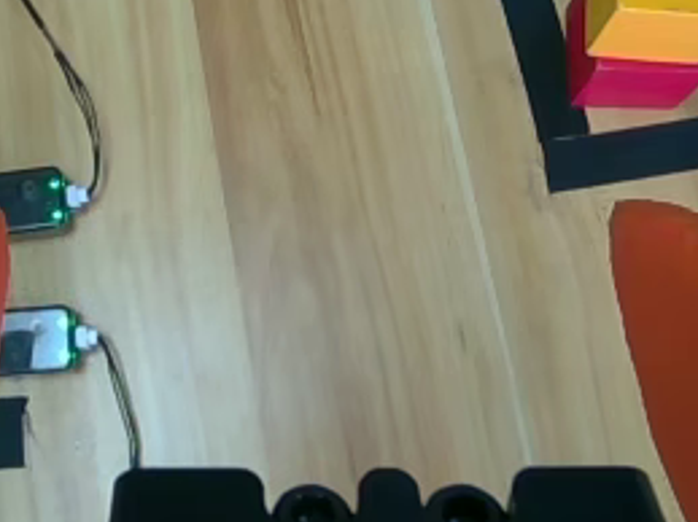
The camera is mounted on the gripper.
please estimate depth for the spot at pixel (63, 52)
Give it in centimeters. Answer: About 40.1 centimeters from the camera.
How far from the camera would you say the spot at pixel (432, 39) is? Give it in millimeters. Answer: Roughly 407 millimeters.
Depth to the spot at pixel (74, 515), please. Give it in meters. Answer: 0.370 meters from the camera.
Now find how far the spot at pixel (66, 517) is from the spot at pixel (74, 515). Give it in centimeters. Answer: Approximately 0.3 centimeters.
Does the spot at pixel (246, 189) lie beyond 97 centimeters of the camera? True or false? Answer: False.
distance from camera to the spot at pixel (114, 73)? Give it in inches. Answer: Around 15.8 inches.
